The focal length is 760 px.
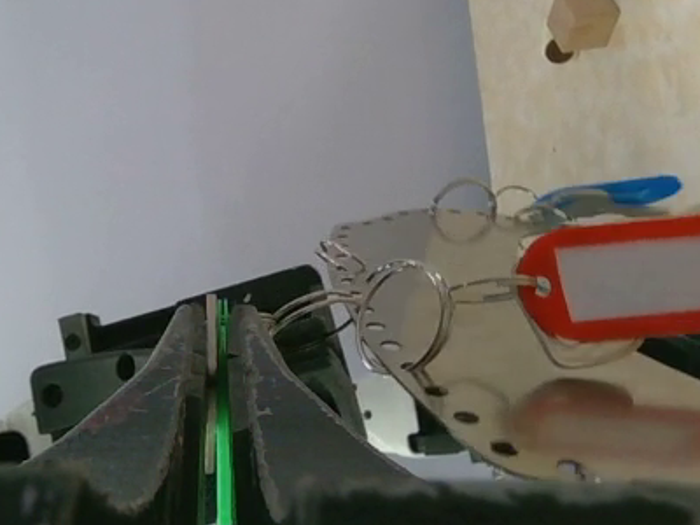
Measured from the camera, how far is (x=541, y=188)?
0.650m

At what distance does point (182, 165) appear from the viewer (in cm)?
76.7

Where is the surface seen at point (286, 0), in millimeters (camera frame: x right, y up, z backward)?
(-66, 270, -763)

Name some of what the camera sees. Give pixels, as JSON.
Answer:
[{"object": "blue tag", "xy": [620, 189]}]

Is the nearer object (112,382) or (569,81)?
(112,382)

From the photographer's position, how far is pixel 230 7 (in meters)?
0.755

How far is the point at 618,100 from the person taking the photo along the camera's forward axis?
1.674 feet

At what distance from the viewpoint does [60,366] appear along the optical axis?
0.767 feet

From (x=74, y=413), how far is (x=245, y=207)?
563 millimetres

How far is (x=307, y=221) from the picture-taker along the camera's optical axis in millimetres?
796

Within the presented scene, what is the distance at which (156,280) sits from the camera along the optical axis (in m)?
0.778

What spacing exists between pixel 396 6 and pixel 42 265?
0.456 m

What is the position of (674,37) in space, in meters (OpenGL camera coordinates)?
(0.180, 0.126, -0.442)

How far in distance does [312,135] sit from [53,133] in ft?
0.881

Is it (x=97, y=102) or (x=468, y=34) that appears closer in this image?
(x=97, y=102)

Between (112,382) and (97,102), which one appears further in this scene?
(97,102)

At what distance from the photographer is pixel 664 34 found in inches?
17.75

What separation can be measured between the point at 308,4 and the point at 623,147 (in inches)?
15.14
